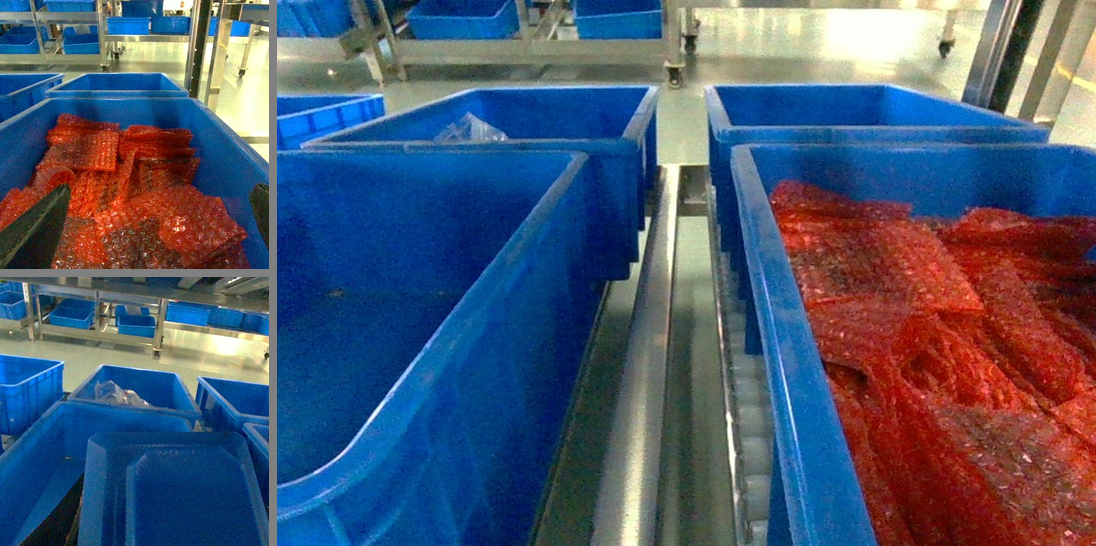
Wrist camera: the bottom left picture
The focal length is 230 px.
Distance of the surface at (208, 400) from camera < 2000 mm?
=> Yes.
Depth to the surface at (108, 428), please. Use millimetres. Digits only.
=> 570
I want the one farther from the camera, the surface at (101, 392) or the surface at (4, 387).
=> surface at (101, 392)
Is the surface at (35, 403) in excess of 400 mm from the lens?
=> Yes.
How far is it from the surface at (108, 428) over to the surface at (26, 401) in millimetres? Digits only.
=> 304
